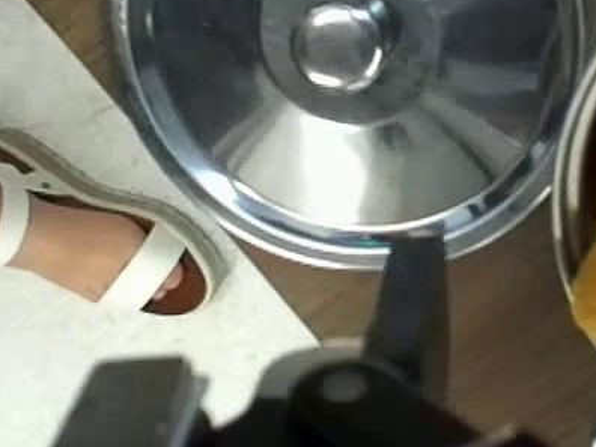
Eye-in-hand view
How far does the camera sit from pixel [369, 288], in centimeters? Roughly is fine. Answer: 24 cm.
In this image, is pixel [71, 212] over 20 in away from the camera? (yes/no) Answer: yes
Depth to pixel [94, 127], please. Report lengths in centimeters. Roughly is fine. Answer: About 108 cm.
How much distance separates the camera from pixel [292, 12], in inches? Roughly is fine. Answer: That's 9 in.
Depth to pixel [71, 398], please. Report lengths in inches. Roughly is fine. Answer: About 48 in from the camera.
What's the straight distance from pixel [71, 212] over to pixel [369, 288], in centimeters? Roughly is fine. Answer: Approximately 82 cm.
